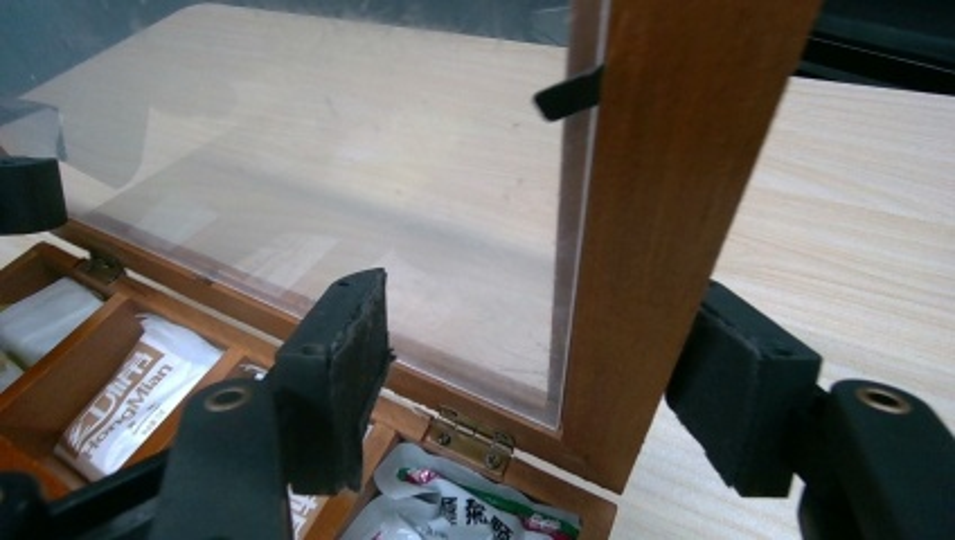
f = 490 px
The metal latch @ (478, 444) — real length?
2.5 centimetres
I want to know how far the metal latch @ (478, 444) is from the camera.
13.9 centimetres
